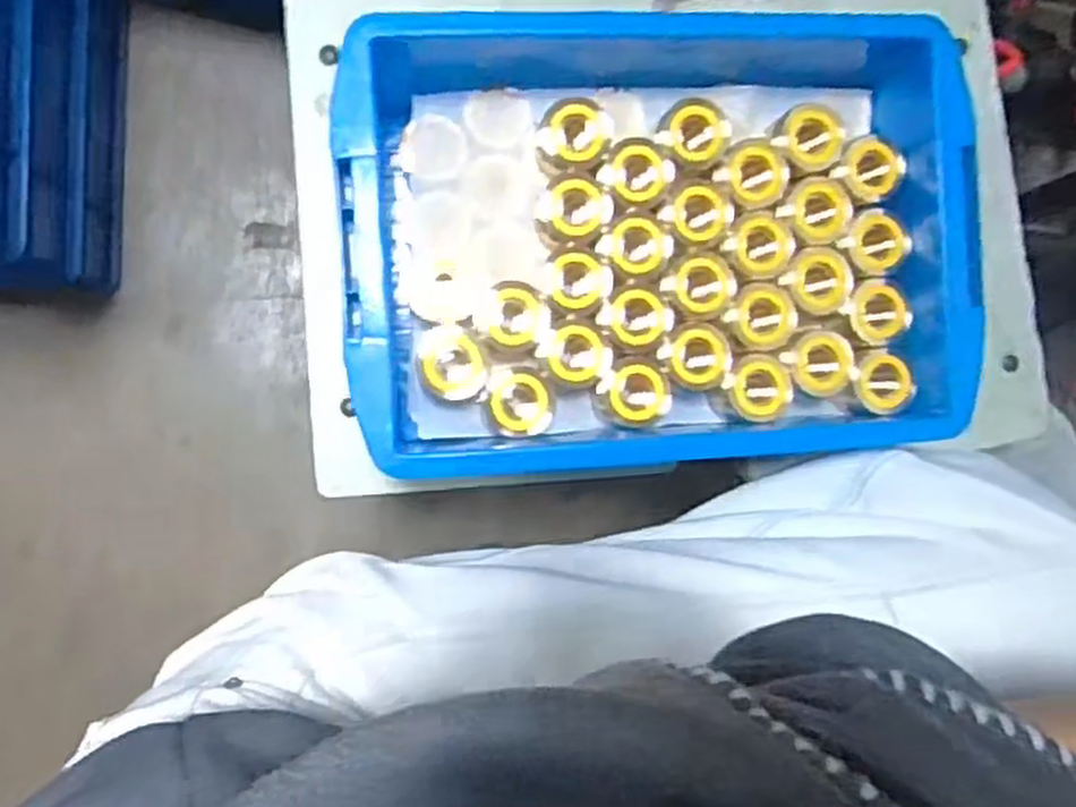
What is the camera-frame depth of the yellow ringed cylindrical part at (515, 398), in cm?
50.8
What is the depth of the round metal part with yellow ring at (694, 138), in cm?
51.7
